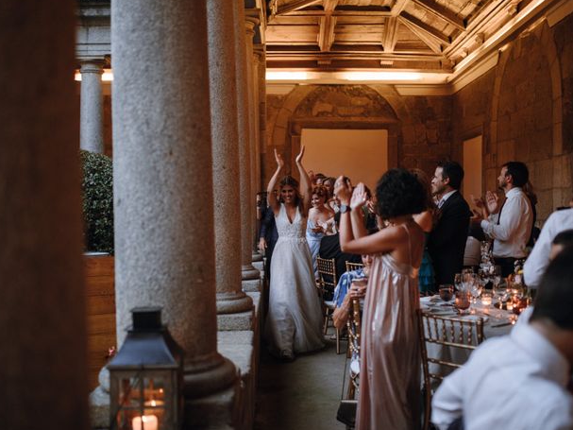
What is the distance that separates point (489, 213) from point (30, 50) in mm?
6015

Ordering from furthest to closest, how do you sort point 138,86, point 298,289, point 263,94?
1. point 263,94
2. point 298,289
3. point 138,86

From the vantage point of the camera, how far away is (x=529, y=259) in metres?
3.15

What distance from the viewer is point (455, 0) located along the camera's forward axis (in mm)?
12013

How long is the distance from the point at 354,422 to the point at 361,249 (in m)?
1.35

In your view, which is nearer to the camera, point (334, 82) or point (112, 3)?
point (112, 3)

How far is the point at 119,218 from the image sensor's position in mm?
2156

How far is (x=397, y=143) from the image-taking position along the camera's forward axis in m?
15.2

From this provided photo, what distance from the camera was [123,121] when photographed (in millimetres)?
2135

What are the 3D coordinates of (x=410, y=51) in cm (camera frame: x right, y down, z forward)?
(305, -403, 1440)

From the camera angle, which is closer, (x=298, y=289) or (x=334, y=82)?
(x=298, y=289)

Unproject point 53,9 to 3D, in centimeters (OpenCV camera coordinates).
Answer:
(-40, -35, 101)

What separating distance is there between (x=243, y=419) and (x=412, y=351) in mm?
896

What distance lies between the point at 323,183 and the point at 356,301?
5221 mm

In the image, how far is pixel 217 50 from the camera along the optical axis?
13.1 ft

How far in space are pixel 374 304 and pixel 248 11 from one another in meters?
6.30

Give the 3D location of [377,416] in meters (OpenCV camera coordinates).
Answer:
(0.45, 0.99, 2.88)

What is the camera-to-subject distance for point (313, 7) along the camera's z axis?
12828 mm

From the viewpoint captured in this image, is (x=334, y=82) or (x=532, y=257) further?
(x=334, y=82)

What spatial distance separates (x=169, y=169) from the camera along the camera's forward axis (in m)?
2.14

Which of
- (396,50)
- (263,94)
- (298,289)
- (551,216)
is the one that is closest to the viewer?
(551,216)

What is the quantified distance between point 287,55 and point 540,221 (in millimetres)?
7498

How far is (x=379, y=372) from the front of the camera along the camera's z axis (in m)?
2.89
